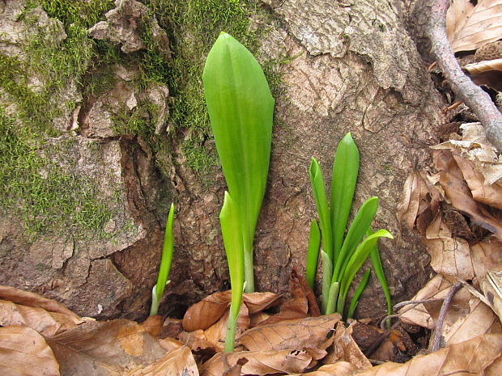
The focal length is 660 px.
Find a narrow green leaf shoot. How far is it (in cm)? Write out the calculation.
Location: (232, 261)
Endpoints: (226, 192), (232, 350)
Size in pixels = sqrt((232 - 226)^2 + (350 - 192)^2) = 158 px
True size ≈ 8.3 cm
Distance = focal length * true size / size in pixels = 660 * 8.3 / 158 = 34.7 cm
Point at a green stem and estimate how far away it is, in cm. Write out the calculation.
Location: (248, 269)
Endpoints: (245, 244), (249, 292)
Size in pixels = sqrt((249 - 245)^2 + (292 - 244)^2) = 48 px
True size ≈ 2.9 cm
Distance = focal length * true size / size in pixels = 660 * 2.9 / 48 = 39.9 cm
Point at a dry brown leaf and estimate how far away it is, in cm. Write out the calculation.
Location: (291, 334)
Endpoints: (239, 342), (340, 318)
Size in pixels = sqrt((340 - 239)^2 + (342 - 318)^2) = 104 px
True size ≈ 5.8 cm
Distance = focal length * true size / size in pixels = 660 * 5.8 / 104 = 36.8 cm
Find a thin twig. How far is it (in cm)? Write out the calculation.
Location: (443, 315)
Endpoints: (432, 352), (457, 282)
Size in pixels = sqrt((457 - 432)^2 + (352 - 282)^2) = 74 px
True size ≈ 3.8 cm
Distance = focal length * true size / size in pixels = 660 * 3.8 / 74 = 33.9 cm
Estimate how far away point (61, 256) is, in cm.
38.2
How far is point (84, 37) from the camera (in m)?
0.370
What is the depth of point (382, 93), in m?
0.378
